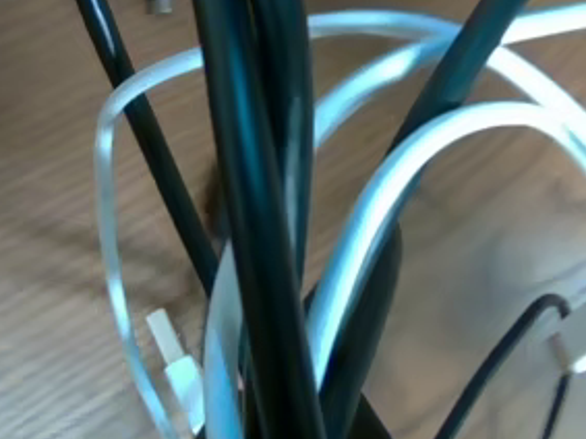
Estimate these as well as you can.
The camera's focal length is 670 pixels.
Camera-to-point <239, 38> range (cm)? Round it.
Its depth is about 6 centimeters.
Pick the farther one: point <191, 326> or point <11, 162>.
Point <191, 326> is further.
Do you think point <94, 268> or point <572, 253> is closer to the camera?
Should be point <94, 268>.
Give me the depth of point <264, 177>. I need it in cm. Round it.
Its depth is about 6 centimeters.
